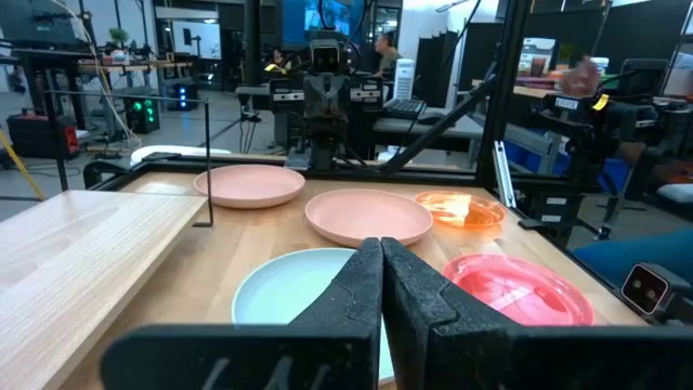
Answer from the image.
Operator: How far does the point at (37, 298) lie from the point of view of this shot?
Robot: 10.8 in.
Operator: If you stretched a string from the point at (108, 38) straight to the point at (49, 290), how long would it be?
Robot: I'd say 221.5 in.
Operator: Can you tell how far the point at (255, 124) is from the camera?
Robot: It's 46.3 in away.
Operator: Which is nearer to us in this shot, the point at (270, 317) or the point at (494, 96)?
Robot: Looks like the point at (270, 317).
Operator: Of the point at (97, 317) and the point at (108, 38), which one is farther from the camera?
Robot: I'd go with the point at (108, 38).
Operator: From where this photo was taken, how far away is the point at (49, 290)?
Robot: Somewhere near 11.2 in.
